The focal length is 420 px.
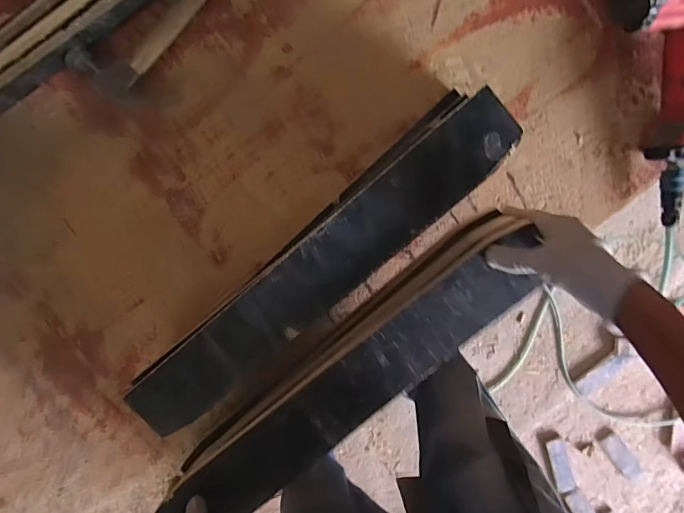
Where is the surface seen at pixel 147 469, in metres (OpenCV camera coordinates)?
(-0.304, 0.331, 0.642)

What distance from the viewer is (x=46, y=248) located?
57.6cm

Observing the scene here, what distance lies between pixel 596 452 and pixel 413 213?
1.409 meters

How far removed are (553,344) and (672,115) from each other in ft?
3.102

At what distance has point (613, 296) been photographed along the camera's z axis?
0.404m

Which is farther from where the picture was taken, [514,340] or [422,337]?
[514,340]

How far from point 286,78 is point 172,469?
604 millimetres

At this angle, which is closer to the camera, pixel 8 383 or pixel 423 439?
pixel 8 383

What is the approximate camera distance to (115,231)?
579mm

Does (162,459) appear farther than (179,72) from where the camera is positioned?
Yes

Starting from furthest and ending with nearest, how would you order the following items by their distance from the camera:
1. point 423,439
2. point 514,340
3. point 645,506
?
1. point 645,506
2. point 514,340
3. point 423,439

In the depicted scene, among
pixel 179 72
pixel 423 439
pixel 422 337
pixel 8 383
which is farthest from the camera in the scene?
pixel 423 439

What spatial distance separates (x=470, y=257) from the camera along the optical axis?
19.22 inches

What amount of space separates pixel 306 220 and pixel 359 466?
1.070 m

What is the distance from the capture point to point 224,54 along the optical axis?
549 millimetres

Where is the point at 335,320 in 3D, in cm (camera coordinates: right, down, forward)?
(-1.0, 9.4, 61.1)

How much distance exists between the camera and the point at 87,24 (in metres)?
0.497

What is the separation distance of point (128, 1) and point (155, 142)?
16.8 centimetres

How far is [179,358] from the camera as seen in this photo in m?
0.503

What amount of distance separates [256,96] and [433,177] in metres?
0.263

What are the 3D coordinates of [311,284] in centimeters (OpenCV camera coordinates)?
(-3.7, 3.4, 50.1)

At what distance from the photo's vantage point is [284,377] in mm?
584

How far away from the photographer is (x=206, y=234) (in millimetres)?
583
